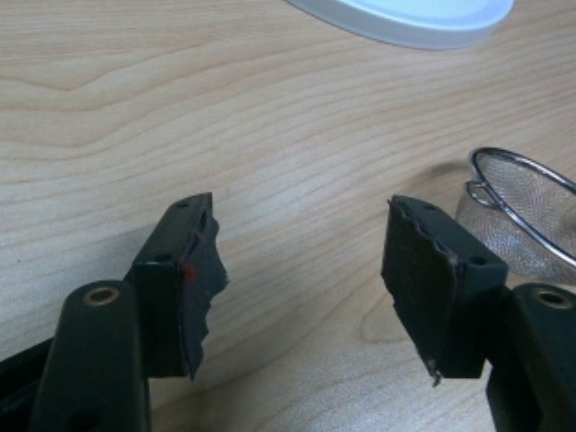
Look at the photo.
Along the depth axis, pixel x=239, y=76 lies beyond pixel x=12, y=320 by seven centimetres.
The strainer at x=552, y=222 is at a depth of sixteen centimetres.
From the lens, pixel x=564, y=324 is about six centimetres away.
